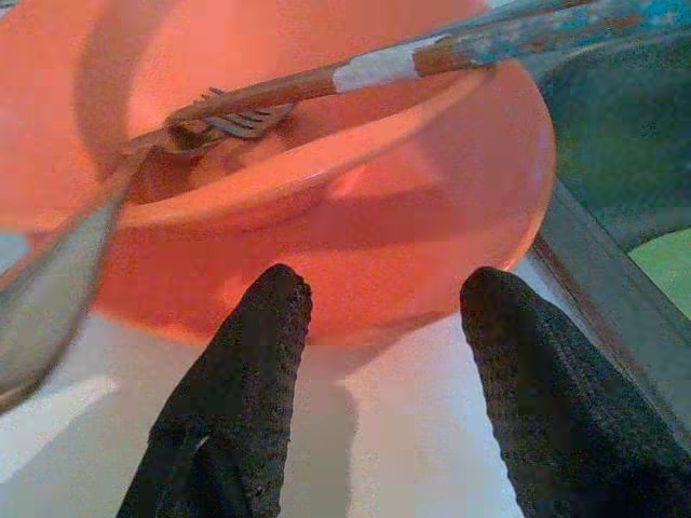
The real-world distance between the spot at pixel column 671, row 362 and the spot at pixel column 109, row 123 is approximately 21 cm.
Of the pair the fork located at column 233, row 120 and the spot at pixel column 671, row 362, the one farther out is the fork located at column 233, row 120.
Comparing the spot at pixel column 109, row 123 with the spot at pixel column 61, row 452, the nearer to the camera is the spot at pixel column 61, row 452.
